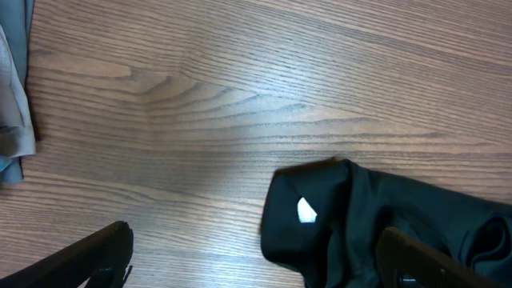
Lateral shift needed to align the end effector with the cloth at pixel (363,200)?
right by 13 cm
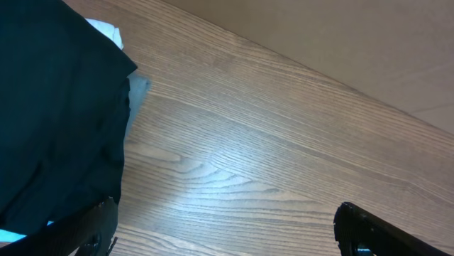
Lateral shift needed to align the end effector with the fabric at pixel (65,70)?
left by 15 cm
